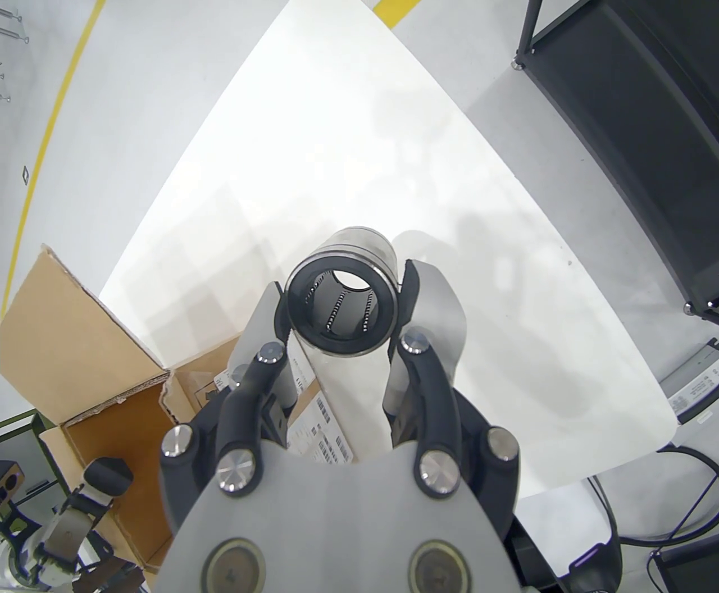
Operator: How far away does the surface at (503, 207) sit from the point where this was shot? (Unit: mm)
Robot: The camera is 236 millimeters from the surface at (503, 207).
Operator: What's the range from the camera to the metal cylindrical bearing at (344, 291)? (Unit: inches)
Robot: The depth is 5.7 inches.
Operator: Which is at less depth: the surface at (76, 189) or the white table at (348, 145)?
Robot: The closer one is the white table at (348, 145).
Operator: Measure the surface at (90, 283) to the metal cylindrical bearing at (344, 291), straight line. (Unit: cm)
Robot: The distance is about 218.2 centimeters.
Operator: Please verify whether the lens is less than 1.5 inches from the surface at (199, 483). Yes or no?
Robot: No
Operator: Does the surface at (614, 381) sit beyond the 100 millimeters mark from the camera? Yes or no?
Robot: Yes
